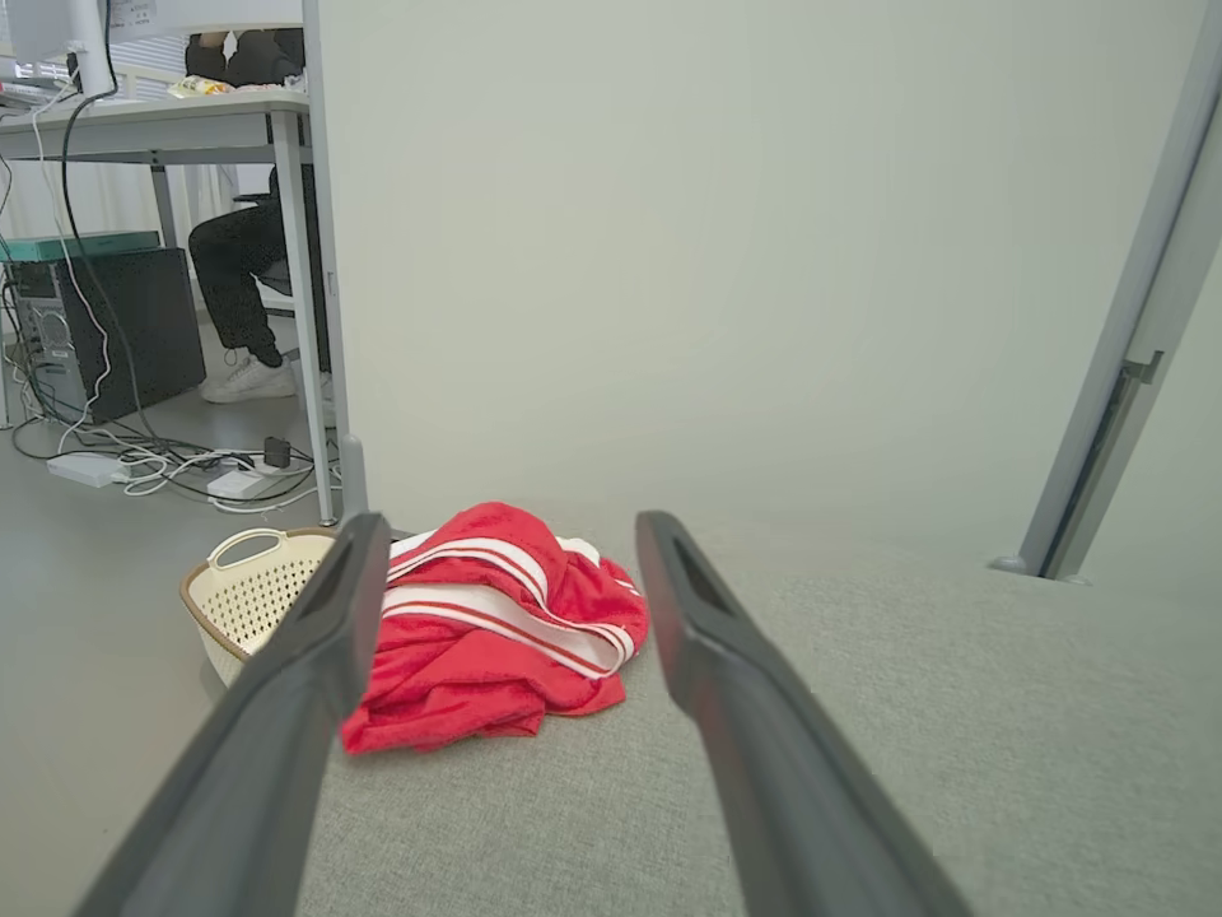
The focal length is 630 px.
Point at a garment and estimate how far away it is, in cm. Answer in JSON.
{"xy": [493, 629], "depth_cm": 33.9}
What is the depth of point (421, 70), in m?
0.808
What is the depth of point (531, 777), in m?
0.289
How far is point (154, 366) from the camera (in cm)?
196.2
